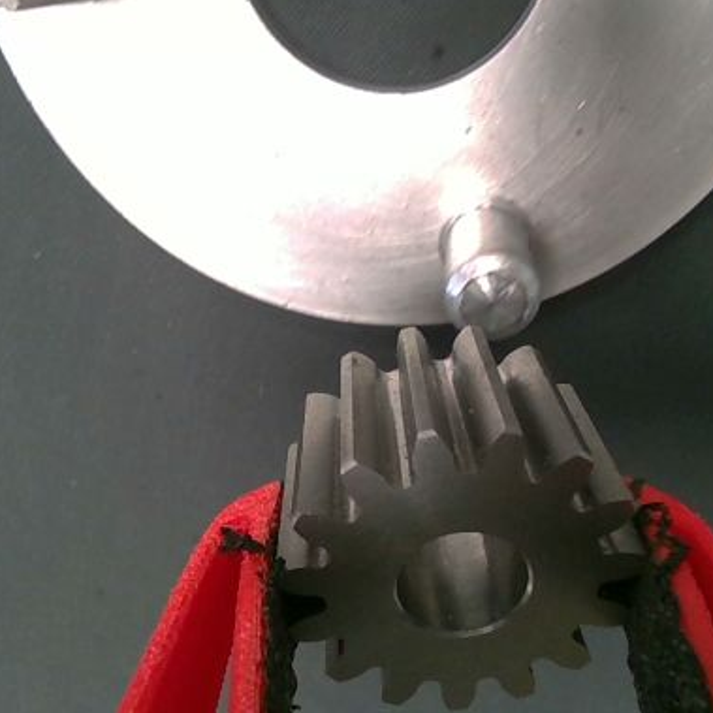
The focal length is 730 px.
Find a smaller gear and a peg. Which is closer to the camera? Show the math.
Smaller gear: pixel (454, 559), depth ≈ 9.1 cm
Peg: pixel (490, 271), depth ≈ 11.3 cm
Compare the depths: 9.1 < 11.3
Closer: smaller gear
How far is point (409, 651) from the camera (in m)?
0.085
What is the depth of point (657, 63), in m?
0.117
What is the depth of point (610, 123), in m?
0.121
